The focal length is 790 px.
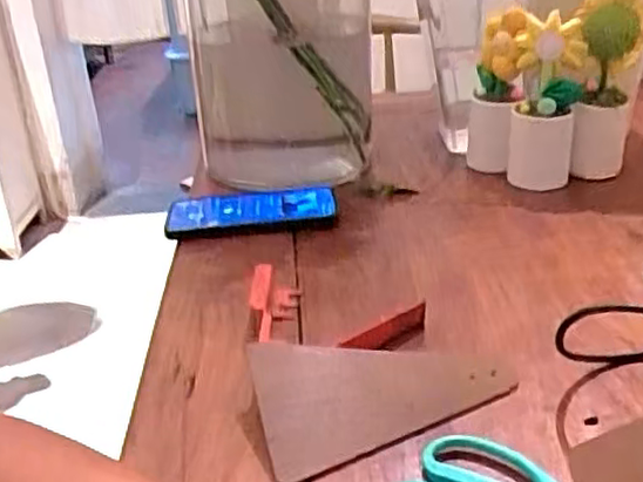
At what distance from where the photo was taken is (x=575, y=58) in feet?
2.506

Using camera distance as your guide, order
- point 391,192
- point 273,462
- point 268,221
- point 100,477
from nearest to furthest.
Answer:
point 100,477 < point 273,462 < point 268,221 < point 391,192

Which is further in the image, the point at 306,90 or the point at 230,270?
the point at 306,90

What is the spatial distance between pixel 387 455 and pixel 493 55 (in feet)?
1.654

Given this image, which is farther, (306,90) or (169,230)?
(306,90)

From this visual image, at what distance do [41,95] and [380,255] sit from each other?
7.466 ft

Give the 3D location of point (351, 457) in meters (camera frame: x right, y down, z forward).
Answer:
(0.017, 0.123, 0.444)

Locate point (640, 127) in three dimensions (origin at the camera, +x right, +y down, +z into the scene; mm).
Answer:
(395, -141, 946)

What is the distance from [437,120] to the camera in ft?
3.357

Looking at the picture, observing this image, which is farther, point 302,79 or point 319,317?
point 302,79

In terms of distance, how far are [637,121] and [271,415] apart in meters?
0.693

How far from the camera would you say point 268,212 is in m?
0.755

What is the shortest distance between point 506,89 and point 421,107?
262 mm

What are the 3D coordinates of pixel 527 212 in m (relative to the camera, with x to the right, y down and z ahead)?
(0.203, -0.028, 0.759)

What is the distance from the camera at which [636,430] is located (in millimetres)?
289

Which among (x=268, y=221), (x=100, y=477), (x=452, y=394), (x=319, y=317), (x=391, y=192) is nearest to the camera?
(x=100, y=477)

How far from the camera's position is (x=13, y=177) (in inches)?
104.05

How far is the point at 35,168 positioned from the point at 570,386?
2.540m

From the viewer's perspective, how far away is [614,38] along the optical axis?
0.763 m

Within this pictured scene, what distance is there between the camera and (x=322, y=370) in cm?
48.9

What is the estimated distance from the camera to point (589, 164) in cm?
88.9

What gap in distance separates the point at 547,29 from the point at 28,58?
231.0 cm

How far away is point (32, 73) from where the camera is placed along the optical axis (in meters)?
2.652
